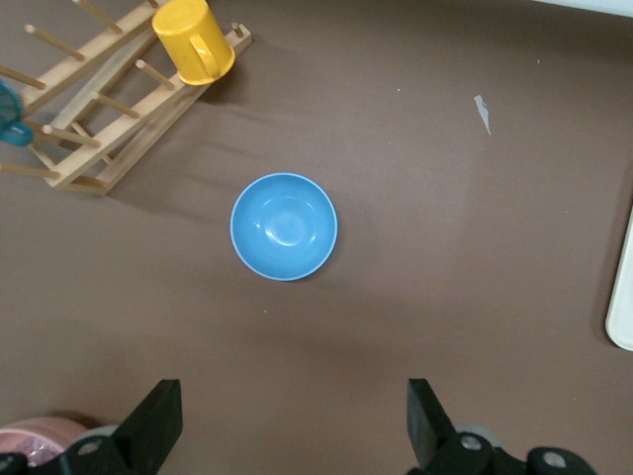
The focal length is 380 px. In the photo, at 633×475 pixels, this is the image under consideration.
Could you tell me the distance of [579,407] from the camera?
0.521m

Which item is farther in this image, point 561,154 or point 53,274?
point 53,274

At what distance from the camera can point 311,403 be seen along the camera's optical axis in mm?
543

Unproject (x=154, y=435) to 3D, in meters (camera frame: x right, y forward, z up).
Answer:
(-0.055, 0.126, -0.064)

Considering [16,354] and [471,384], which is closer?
[471,384]

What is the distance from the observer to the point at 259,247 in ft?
1.676

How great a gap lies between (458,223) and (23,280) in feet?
2.070

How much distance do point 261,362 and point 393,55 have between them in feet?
1.508

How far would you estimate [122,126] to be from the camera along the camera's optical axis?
18.35 inches

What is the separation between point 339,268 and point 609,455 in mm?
449

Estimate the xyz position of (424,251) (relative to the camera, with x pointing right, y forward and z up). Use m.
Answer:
(0.143, 0.523, -0.013)

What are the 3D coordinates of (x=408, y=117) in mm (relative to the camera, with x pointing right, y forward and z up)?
(120, 514, 168)

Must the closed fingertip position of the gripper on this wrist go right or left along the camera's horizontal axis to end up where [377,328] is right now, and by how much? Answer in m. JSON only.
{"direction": "right", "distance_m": 0.090}

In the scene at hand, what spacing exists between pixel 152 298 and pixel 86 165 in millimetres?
199

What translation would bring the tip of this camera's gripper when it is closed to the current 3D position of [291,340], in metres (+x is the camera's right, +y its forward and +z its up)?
(-0.030, 0.375, -0.077)

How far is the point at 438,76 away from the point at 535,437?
51.2 centimetres

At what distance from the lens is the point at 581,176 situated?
50.6 centimetres

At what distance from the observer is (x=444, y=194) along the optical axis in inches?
20.36

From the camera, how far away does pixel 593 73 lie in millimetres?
498

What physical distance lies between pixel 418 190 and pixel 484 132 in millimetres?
116

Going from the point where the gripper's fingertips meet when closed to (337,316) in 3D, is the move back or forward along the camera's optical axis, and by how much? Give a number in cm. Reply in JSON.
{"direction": "forward", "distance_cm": 37.0}

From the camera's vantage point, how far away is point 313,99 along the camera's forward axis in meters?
0.521

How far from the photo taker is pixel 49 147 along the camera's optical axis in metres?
0.540

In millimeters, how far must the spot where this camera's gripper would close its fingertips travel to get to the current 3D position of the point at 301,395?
409
